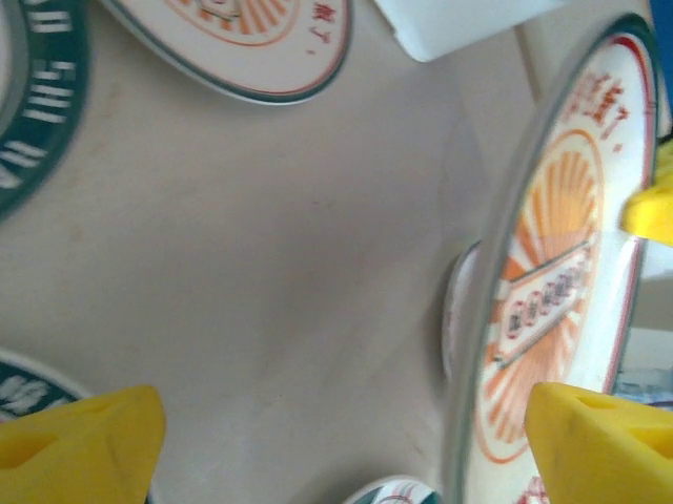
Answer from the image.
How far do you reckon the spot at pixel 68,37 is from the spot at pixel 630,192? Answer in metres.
0.233 metres.
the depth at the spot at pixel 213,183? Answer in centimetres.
20.4 centimetres.
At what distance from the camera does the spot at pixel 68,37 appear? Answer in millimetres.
152 millimetres.
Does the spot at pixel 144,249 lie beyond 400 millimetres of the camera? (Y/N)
N.
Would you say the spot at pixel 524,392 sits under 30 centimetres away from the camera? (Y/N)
Y.
